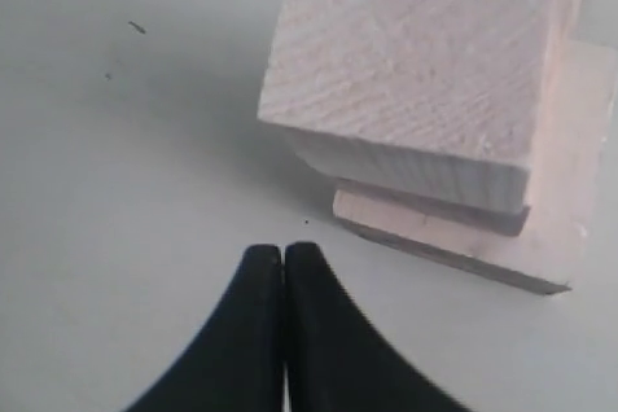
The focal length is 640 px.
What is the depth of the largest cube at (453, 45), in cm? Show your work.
Physical size: about 5.1 cm
Opposite edges: (283, 8), (555, 67)
Size in pixels = sqrt((555 - 283)^2 + (67 - 8)^2) = 278 px
Depth = focal length * physical size / size in pixels = 640 * 5.1 / 278 = 11.7 cm
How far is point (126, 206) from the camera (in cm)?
34.1
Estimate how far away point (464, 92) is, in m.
0.111
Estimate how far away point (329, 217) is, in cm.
30.7
